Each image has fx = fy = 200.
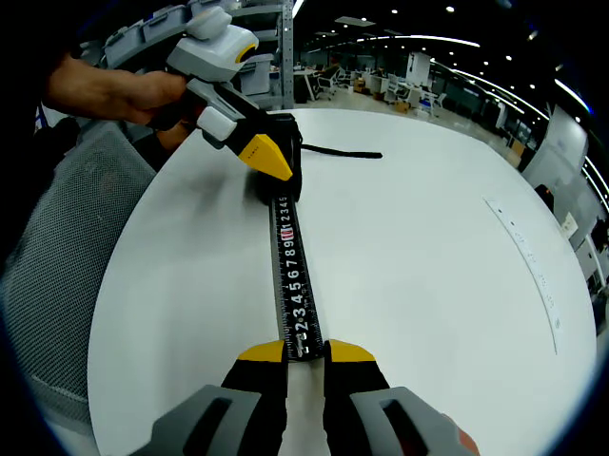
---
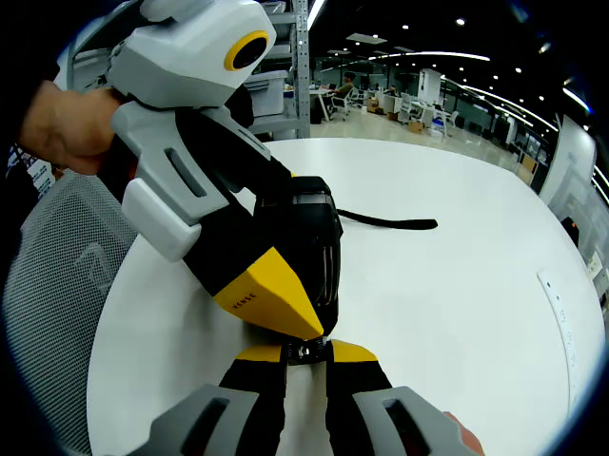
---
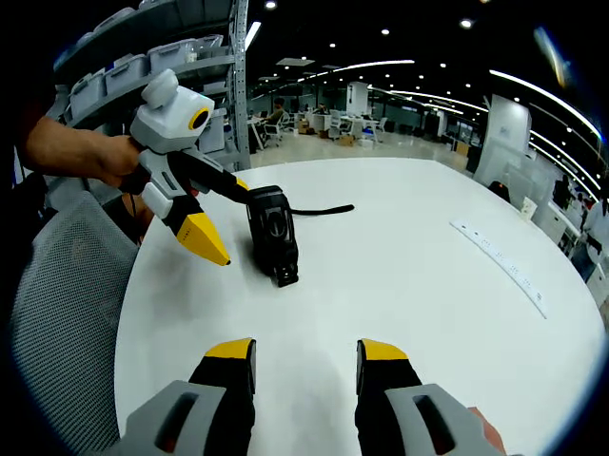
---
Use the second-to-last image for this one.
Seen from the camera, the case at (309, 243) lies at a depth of 8.8 centimeters.
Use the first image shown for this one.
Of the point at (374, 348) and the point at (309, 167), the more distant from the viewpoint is the point at (309, 167).
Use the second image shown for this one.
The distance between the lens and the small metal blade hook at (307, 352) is 11.1 centimeters.
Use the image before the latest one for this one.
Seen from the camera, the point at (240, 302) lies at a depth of 6.9 centimeters.
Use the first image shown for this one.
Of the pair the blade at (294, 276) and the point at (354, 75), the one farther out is the point at (354, 75).
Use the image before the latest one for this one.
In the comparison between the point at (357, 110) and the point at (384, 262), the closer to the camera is the point at (384, 262).
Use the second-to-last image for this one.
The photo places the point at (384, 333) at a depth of 13.2 centimeters.
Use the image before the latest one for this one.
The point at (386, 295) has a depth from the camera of 15.6 centimeters.
